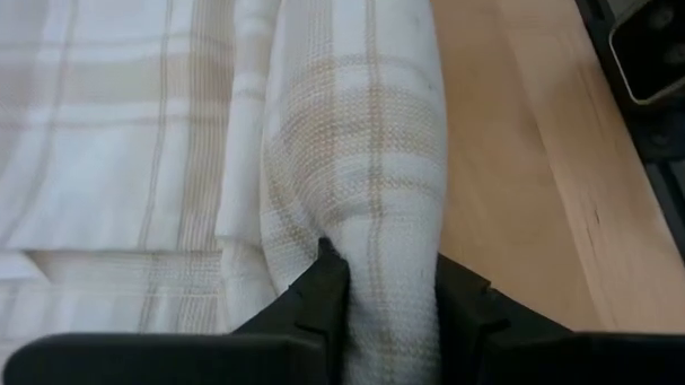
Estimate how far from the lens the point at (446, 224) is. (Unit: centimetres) 14.6 cm.
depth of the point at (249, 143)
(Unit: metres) 0.144 m.
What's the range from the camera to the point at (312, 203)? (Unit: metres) 0.102 m.
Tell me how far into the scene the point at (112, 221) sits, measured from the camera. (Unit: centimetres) 13.5 cm.
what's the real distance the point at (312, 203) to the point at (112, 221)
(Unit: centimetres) 8.5 cm.
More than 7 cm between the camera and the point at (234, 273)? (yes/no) Yes.
